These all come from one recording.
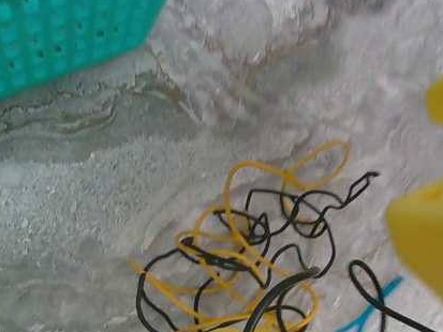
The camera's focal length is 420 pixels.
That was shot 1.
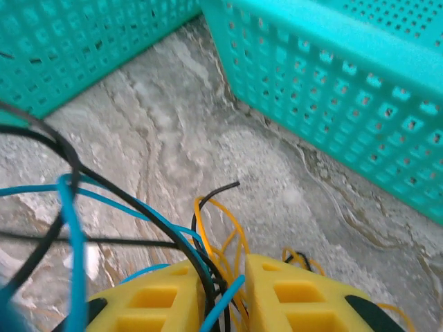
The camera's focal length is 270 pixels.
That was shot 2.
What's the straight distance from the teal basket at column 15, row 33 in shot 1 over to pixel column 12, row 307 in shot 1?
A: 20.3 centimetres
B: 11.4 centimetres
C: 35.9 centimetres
B
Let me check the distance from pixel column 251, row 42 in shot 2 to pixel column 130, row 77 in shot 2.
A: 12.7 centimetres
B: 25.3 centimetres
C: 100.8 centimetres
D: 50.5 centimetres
A
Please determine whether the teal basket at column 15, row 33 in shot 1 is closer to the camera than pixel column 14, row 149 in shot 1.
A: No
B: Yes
B
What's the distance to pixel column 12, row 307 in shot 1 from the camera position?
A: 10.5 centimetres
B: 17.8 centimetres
B
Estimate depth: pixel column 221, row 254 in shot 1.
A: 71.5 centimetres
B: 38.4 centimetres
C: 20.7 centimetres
C
